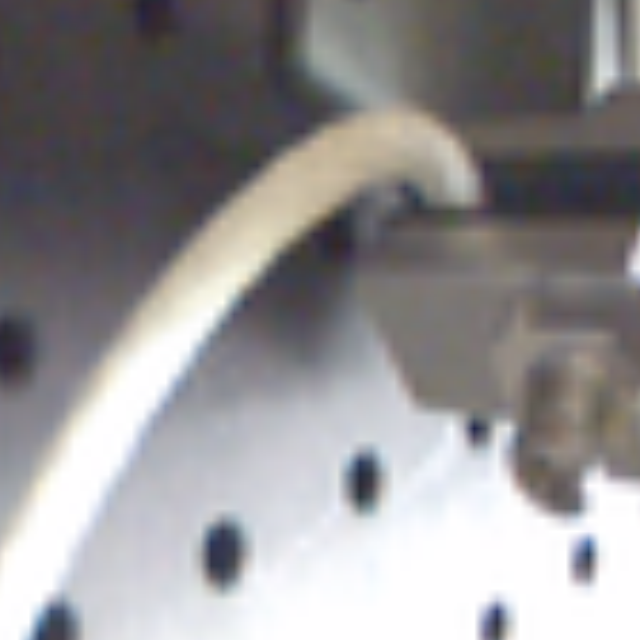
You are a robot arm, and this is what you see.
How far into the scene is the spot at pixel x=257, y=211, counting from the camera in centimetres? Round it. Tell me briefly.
Looks like 12 centimeters.
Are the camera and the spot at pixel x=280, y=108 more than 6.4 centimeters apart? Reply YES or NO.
YES
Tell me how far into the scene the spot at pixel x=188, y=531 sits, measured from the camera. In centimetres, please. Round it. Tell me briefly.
14 centimeters or so.
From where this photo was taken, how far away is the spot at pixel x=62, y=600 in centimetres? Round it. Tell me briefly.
Estimated at 13 centimeters.
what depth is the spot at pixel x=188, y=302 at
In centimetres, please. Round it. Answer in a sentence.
It's 12 centimeters away.
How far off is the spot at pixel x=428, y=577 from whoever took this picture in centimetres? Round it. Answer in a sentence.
I'd estimate 17 centimeters.
